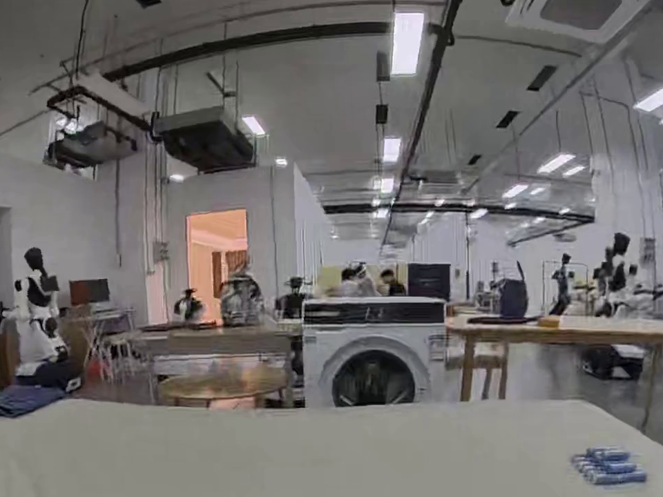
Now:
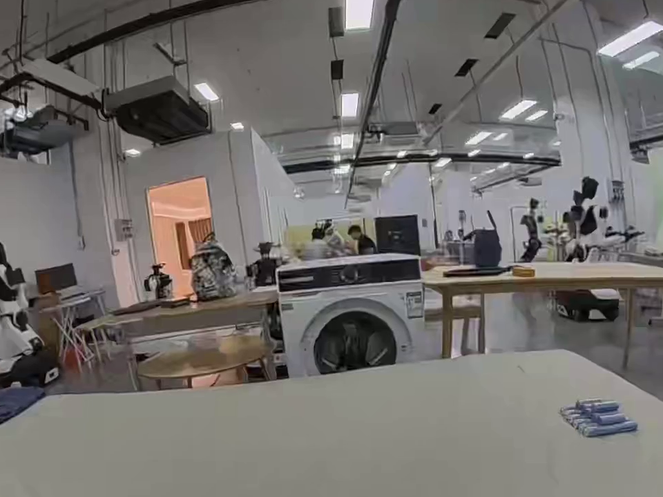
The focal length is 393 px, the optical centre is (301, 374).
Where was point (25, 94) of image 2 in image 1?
[78, 107]
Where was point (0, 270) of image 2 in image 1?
[35, 275]
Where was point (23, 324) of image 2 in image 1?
[51, 331]
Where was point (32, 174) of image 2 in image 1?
[77, 186]
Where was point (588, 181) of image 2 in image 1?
[620, 237]
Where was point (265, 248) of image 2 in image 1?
[296, 283]
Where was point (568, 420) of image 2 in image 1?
[577, 466]
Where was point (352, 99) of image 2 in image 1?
[394, 143]
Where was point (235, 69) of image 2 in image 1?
[283, 105]
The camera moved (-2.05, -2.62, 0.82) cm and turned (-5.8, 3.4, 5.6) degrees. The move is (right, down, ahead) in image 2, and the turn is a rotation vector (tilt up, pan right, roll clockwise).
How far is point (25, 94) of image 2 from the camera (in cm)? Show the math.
In image 1: (78, 107)
Lens distortion: too large to triangulate
Depth by eye ≈ 374.7 cm
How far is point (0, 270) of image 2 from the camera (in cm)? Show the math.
In image 1: (35, 275)
Lens distortion: too large to triangulate
Depth by eye ≈ 317.5 cm
